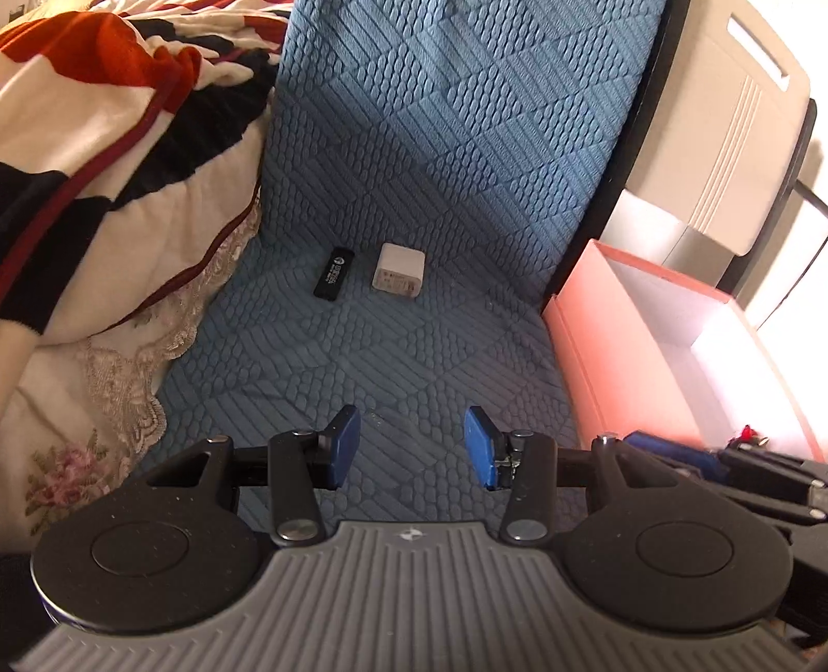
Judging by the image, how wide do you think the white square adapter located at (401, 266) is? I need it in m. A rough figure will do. 0.05 meters
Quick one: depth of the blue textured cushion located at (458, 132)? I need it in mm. 349 millimeters
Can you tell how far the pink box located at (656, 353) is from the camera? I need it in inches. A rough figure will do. 10 inches
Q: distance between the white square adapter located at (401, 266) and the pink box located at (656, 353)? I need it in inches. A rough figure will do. 10 inches
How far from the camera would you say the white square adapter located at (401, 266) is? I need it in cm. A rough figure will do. 41 centimeters
